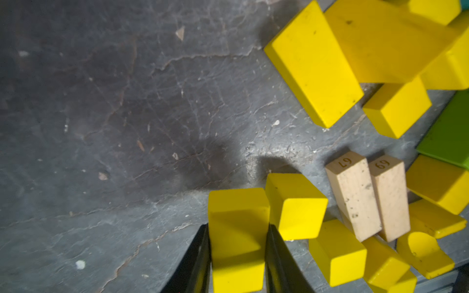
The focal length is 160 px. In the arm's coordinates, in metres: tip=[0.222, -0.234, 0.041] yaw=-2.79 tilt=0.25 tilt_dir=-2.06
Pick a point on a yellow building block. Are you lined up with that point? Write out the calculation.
Yellow building block: pixel (238, 203)
Where the gripper would land: (236, 234)
Gap right in the image ≈ 0.000 m
Gap up in the image ≈ 0.026 m
Image right, in the arm's axes = (cos(yaw), sin(yaw)) = (cos(-2.79), sin(-2.79)) = (-0.939, -0.344)
Image up, in the arm's axes = (-sin(yaw), cos(yaw)) = (0.344, -0.939)
Move = gap right × image right + gap up × image up = 0.000 × (-0.939, -0.344) + 0.026 × (0.344, -0.939) = (0.009, -0.024) m
Target = tip + move = (0.222, -0.234) + (0.009, -0.024) = (0.231, -0.258) m
Length of the move = √(0.009² + (-0.024)²) = 0.026 m
Lined up (within 0.02 m)? 0.026 ≥ 0.02, so no
